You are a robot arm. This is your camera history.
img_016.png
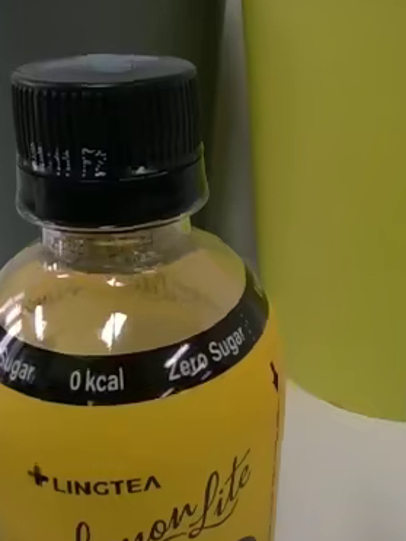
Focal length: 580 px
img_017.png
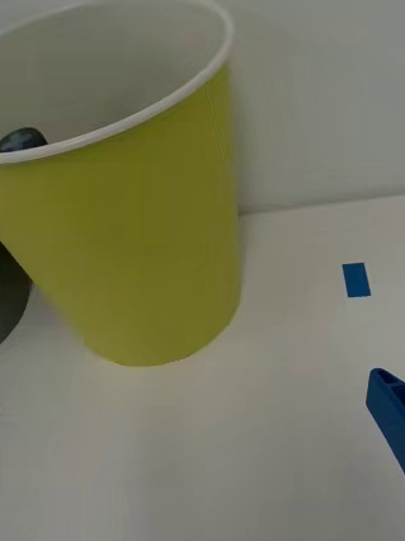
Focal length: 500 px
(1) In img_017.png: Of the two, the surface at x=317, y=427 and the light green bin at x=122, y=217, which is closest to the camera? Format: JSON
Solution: {"result": "light green bin at x=122, y=217"}
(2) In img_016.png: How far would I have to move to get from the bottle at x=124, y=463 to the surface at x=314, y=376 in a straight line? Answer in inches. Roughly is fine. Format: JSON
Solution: {"result_in": 10}
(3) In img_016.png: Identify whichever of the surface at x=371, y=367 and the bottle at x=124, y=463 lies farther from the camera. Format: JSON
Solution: {"result": "surface at x=371, y=367"}
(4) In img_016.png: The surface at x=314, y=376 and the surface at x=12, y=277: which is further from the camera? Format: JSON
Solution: {"result": "surface at x=314, y=376"}
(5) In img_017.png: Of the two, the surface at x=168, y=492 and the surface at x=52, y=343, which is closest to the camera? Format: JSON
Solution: {"result": "surface at x=168, y=492"}
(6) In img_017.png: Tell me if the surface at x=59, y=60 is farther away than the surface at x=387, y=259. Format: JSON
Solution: {"result": false}
